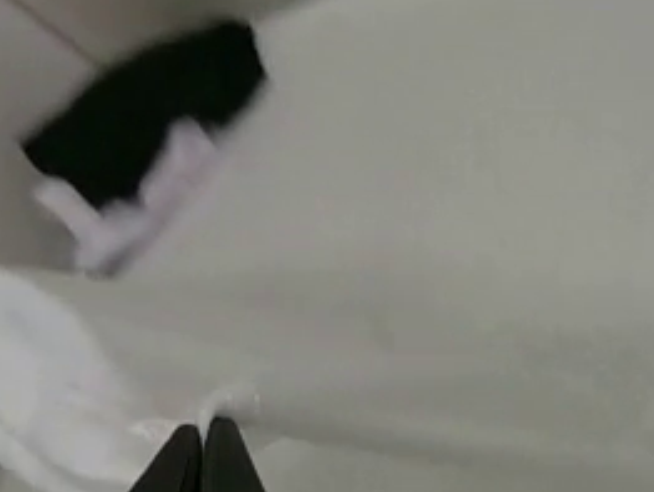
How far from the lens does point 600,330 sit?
1.784ft

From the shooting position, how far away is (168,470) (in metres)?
0.120

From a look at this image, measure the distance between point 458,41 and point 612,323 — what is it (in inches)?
10.83

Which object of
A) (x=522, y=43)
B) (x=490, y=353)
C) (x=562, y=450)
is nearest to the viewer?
(x=562, y=450)

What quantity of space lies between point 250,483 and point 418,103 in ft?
2.071

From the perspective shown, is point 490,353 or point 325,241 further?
point 325,241

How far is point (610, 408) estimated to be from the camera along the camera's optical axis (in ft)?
1.695

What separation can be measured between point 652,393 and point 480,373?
0.103 meters

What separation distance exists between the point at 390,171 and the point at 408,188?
26 millimetres

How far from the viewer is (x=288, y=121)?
0.822 m

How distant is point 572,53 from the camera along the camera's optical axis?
0.654 meters

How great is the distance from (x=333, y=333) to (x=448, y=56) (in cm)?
22.9

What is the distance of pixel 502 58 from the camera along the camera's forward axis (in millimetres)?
693

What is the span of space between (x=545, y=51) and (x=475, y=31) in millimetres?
70

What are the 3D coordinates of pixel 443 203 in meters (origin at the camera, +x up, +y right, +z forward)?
(0.027, 0.075, 0.664)

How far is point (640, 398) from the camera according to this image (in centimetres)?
51.0

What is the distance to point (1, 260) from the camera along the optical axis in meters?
0.970

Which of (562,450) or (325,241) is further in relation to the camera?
(325,241)

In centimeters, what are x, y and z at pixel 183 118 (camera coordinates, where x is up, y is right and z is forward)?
(11.3, -12.9, 88.1)

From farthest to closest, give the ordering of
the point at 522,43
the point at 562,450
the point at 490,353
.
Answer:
1. the point at 522,43
2. the point at 490,353
3. the point at 562,450

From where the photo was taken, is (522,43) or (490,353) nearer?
(490,353)

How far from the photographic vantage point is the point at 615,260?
0.559m

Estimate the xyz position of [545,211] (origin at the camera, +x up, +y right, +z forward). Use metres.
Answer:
(0.020, 0.130, 0.608)
